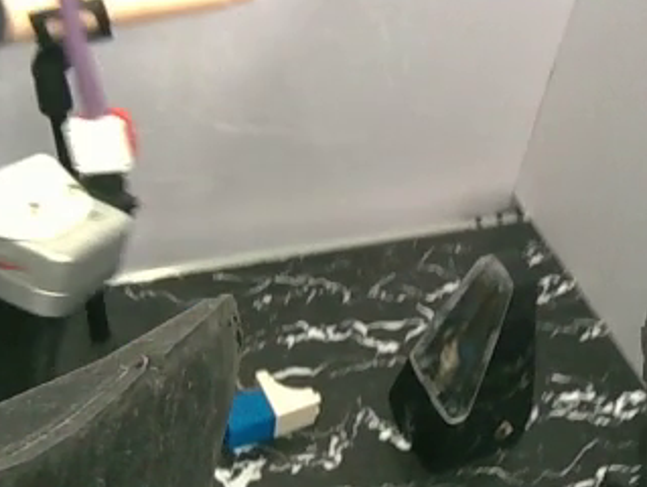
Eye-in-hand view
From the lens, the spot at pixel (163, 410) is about 115 mm away.
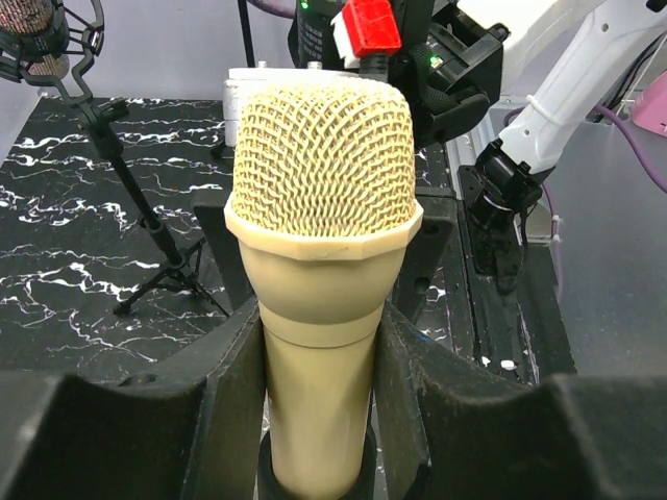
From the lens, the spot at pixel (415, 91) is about 250 mm away.
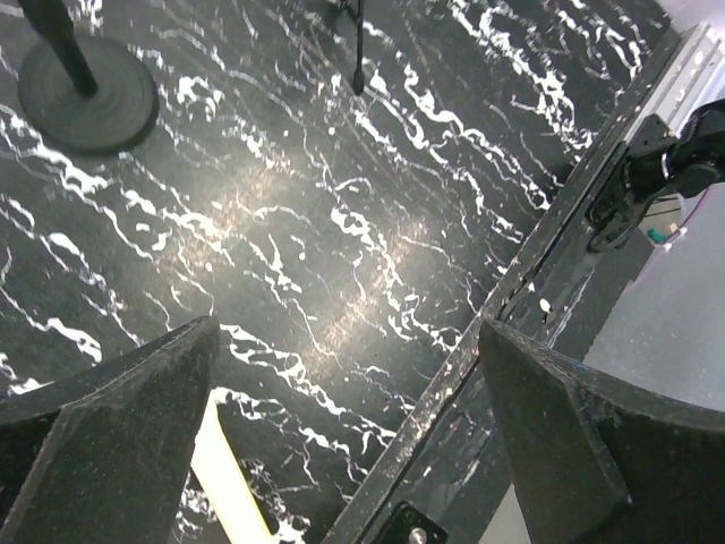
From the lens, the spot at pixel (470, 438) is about 499 mm away.
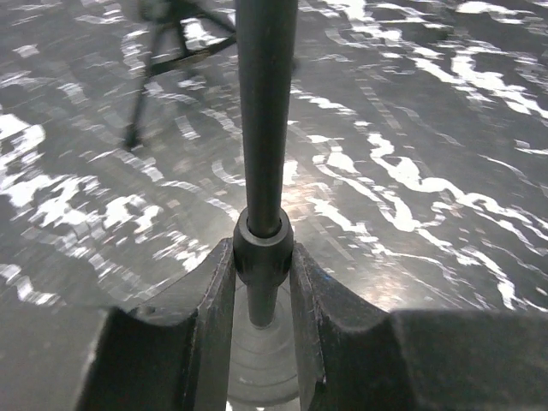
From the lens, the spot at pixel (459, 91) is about 329 mm away.
